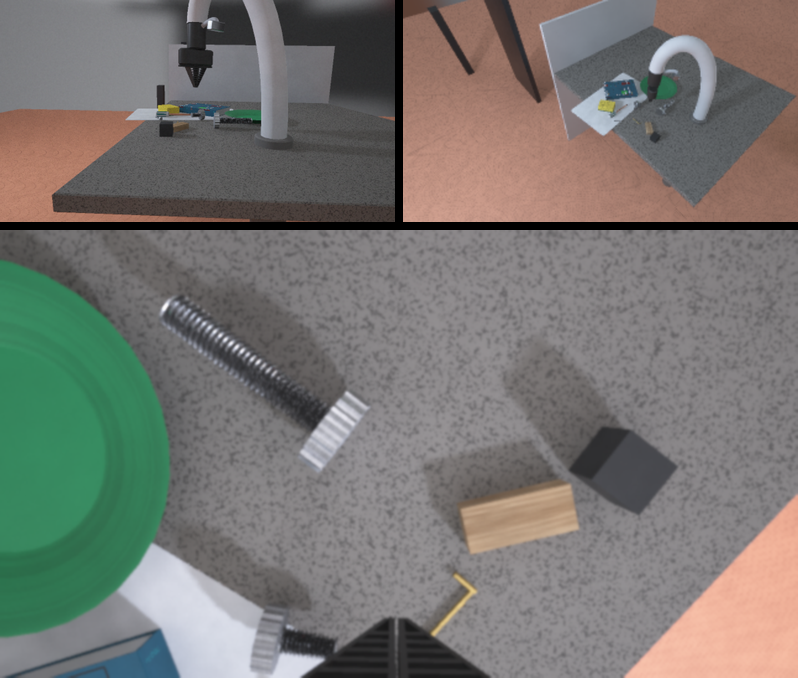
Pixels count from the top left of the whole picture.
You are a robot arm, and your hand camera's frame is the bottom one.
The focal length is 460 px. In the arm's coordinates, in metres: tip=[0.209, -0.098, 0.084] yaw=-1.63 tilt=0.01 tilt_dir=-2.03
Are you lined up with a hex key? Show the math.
Hex key: pixel (457, 605)
Spot straight below the gripper: (392, 535)
Gap right in the picture ≈ 0.042 m
Gap up in the picture ≈ -0.044 m
Picture right, in the arm's axes = (cos(yaw), sin(yaw)) = (cos(-1.63), sin(-1.63)) = (-0.059, -0.998)
Picture up, in the arm's axes = (-sin(yaw), cos(yaw)) = (0.998, -0.059)
Move = gap right × picture right + gap up × picture up = 0.042 × (-0.059, -0.998) + (-0.044) × (0.998, -0.059) = (-0.046, -0.039) m
Target = tip + move = (0.209, -0.098) + (-0.046, -0.039) = (0.163, -0.137) m
Distance to move = √((-0.046)² + (-0.039)²) = 0.060 m
Lined up (within 0.02 m)? 0.060 ≥ 0.02, so no
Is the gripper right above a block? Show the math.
Block: pixel (518, 515)
Spot straight below the gripper: (392, 535)
Gap right in the picture ≈ 0.073 m
Gap up in the picture ≈ 0.017 m
Picture right, in the arm's axes = (cos(yaw), sin(yaw)) = (cos(-1.63), sin(-1.63)) = (-0.059, -0.998)
Picture up, in the arm's axes = (-sin(yaw), cos(yaw)) = (0.998, -0.059)
Move = gap right × picture right + gap up × picture up = 0.073 × (-0.059, -0.998) + 0.017 × (0.998, -0.059) = (0.013, -0.074) m
Target = tip + move = (0.209, -0.098) + (0.013, -0.074) = (0.222, -0.172) m
Distance to move = √(0.013² + (-0.074)²) = 0.075 m
Lined up (within 0.02 m)? 0.075 ≥ 0.02, so no
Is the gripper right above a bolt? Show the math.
Bolt: pixel (285, 641)
Spot straight below the gripper: (392, 535)
Gap right in the picture ≈ -0.061 m
Gap up in the picture ≈ -0.058 m
Picture right, in the arm's axes = (cos(yaw), sin(yaw)) = (cos(-1.63), sin(-1.63)) = (-0.059, -0.998)
Picture up, in the arm's axes = (-sin(yaw), cos(yaw)) = (0.998, -0.059)
Move = gap right × picture right + gap up × picture up = -0.061 × (-0.059, -0.998) + (-0.058) × (0.998, -0.059) = (-0.054, 0.064) m
Target = tip + move = (0.209, -0.098) + (-0.054, 0.064) = (0.155, -0.034) m
Distance to move = √((-0.054)² + 0.064²) = 0.084 m
Lined up (within 0.02 m)? 0.084 ≥ 0.02, so no
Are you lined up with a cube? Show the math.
Cube: pixel (622, 467)
Spot straight below the gripper: (392, 535)
Gap right in the picture ≈ 0.124 m
Gap up in the picture ≈ 0.049 m
Picture right, in the arm's axes = (cos(yaw), sin(yaw)) = (cos(-1.63), sin(-1.63)) = (-0.059, -0.998)
Picture up, in the arm's axes = (-sin(yaw), cos(yaw)) = (0.998, -0.059)
Move = gap right × picture right + gap up × picture up = 0.124 × (-0.059, -0.998) + 0.049 × (0.998, -0.059) = (0.042, -0.127) m
Target = tip + move = (0.209, -0.098) + (0.042, -0.127) = (0.251, -0.225) m
Distance to move = √(0.042² + (-0.127)²) = 0.134 m
Lined up (within 0.02 m)? 0.134 ≥ 0.02, so no
